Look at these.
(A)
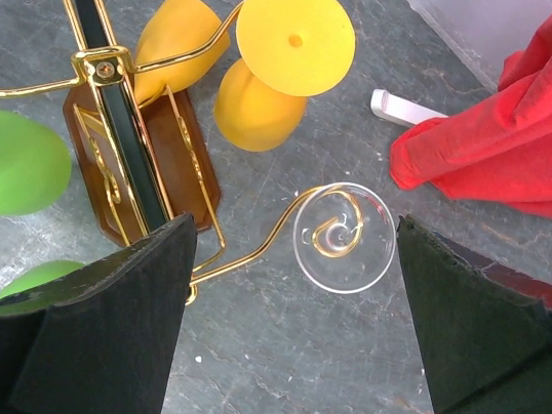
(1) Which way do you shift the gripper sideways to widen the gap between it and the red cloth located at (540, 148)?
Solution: Left.
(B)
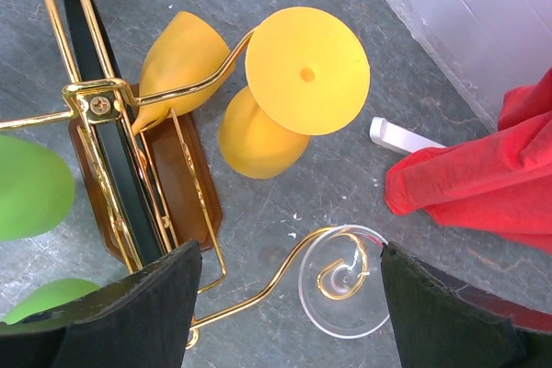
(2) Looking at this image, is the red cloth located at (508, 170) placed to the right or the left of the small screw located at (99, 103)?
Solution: Right.
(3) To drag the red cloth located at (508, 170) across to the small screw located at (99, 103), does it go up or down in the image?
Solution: Up.
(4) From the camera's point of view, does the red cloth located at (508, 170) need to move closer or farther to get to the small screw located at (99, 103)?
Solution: Closer.
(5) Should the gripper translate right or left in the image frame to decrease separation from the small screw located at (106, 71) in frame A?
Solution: Left.
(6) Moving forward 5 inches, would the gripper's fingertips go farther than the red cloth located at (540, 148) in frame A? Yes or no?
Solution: No.
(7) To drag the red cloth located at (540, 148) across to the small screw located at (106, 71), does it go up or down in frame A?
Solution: Up.
